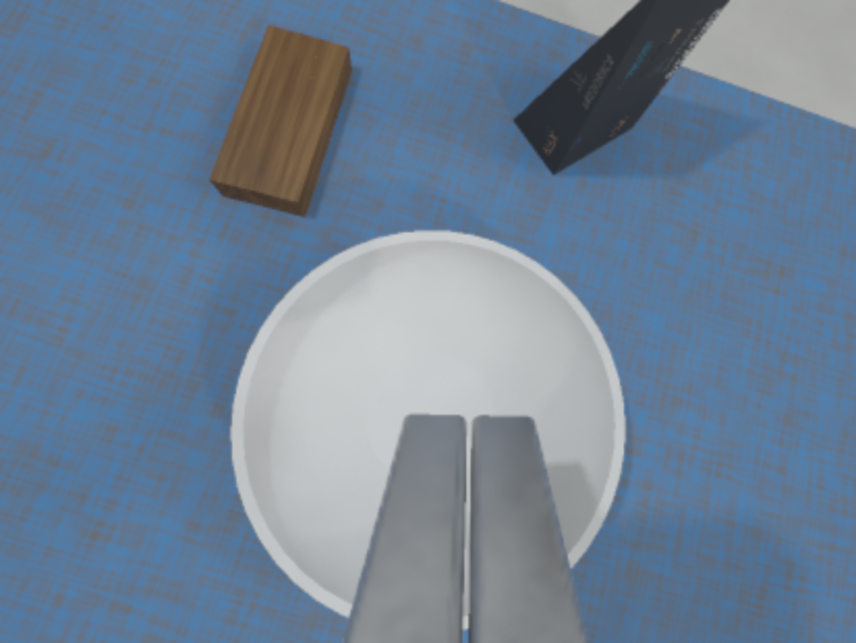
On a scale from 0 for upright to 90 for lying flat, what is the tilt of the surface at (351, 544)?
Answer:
~47°
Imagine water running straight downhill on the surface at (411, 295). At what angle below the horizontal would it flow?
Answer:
~37°
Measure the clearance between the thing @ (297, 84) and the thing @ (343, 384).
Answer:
~3.9 centimeters
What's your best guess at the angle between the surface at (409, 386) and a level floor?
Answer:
~0°
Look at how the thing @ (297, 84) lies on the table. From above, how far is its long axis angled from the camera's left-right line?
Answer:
~76°
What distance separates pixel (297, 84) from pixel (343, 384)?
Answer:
~12.5 centimeters
